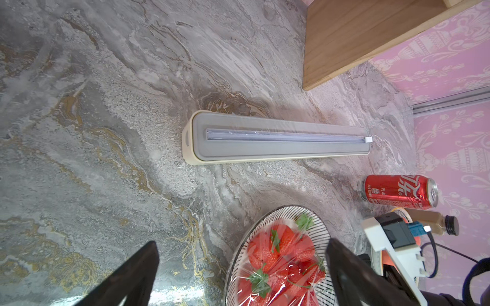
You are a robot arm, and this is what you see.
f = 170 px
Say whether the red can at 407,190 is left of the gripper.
Nope

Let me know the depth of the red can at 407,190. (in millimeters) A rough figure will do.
About 348 mm

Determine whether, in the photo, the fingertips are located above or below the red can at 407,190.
Below

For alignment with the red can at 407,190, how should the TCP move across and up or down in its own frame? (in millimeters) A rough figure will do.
Right: 333 mm, down: 137 mm

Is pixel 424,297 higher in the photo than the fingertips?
Nope

